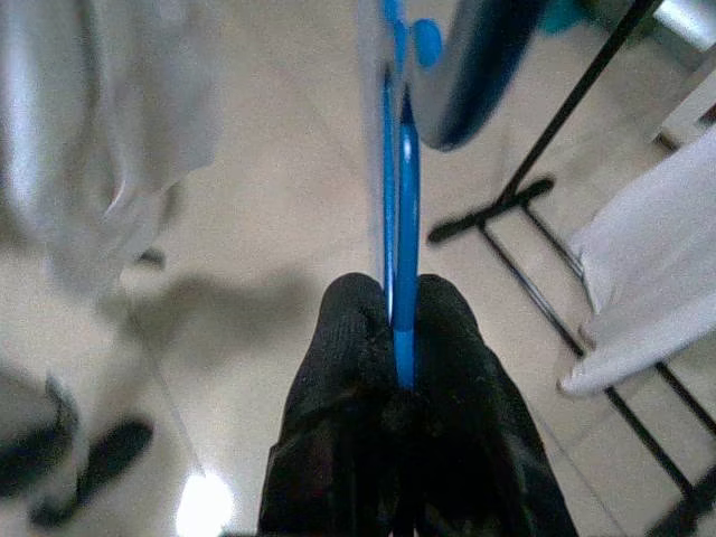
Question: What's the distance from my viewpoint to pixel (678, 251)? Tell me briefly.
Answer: Roughly 71.2 cm.

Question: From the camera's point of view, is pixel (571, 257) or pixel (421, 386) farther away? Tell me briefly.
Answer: That's pixel (571, 257).

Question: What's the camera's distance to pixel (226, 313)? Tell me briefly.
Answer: About 86.9 cm from the camera.

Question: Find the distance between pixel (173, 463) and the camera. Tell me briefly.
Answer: Roughly 73.6 cm from the viewpoint.

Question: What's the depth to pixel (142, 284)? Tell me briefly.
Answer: About 88.2 cm.

